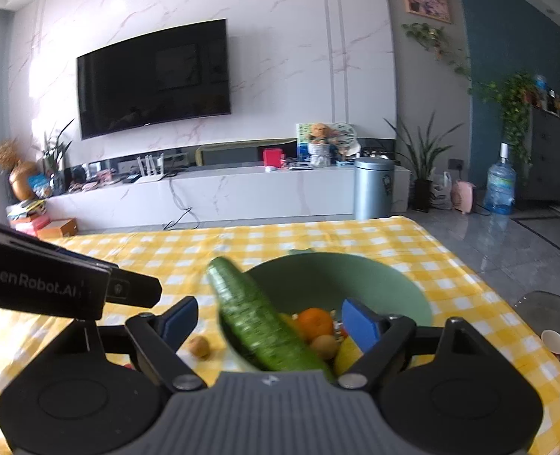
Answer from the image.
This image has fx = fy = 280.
How far back from the lens is the long green cucumber at <263, 323>?

It's about 0.2 meters away.

From the camera, how far is the round green colander bowl at <403, 289>?

Looks like 0.3 meters.

The spot at <106, 105> is how far from the camera?

Depth: 1.7 meters.

is the spot at <149, 12> behind the spot at <434, 299> depth-wise
(yes/no)

Yes

Work out how far the spot at <228, 182> is from the camera's viewpoint.

About 1.8 meters.

Quick one: depth of the spot at <239, 212>?

Looks like 1.8 meters.

Depth to the spot at <59, 207>, please.

Approximately 1.8 meters.

